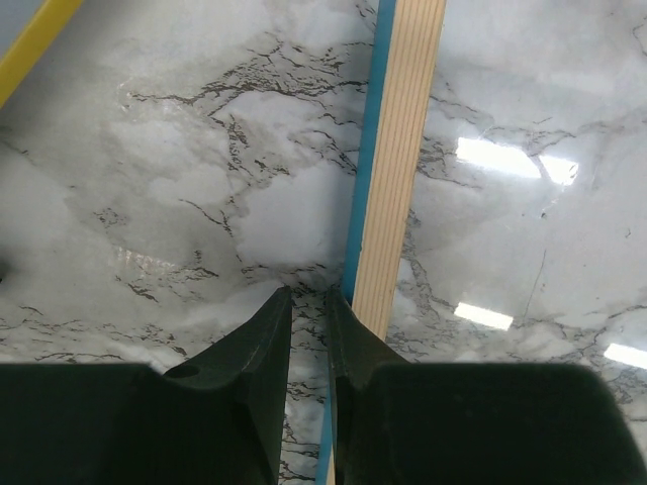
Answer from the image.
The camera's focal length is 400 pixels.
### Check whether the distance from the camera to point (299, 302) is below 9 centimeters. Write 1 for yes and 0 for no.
0

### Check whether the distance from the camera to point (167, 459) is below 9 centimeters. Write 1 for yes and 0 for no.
1

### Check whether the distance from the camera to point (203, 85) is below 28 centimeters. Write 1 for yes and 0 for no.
1

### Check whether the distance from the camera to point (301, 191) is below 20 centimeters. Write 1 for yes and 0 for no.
1

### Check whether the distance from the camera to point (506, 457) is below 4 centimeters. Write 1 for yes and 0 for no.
1

